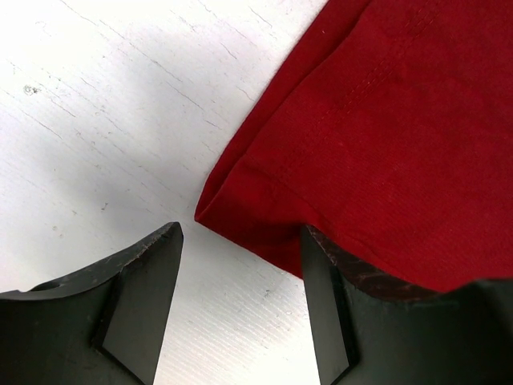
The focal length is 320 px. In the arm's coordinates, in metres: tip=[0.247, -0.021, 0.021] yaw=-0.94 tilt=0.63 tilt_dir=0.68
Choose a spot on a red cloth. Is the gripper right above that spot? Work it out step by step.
Red cloth: pixel (374, 142)
Going straight down, the gripper lands at: (240, 225)
Offset right in the image ≈ 0.061 m
Offset up in the image ≈ 0.041 m
Image right, in the arm's axes = (cos(yaw), sin(yaw)) = (cos(-0.94), sin(-0.94)) = (0.590, -0.808)
Image up, in the arm's axes = (-sin(yaw), cos(yaw)) = (0.808, 0.590)
Move = offset right × image right + offset up × image up = 0.061 × (0.590, -0.808) + 0.041 × (0.808, 0.590) = (0.069, -0.025) m
Goal = tip + move = (0.247, -0.021) + (0.069, -0.025) = (0.316, -0.046) m
Length of the move = √(0.069² + (-0.025)²) = 0.073 m
Lined up (within 0.02 m)? 0.073 ≥ 0.02, so no
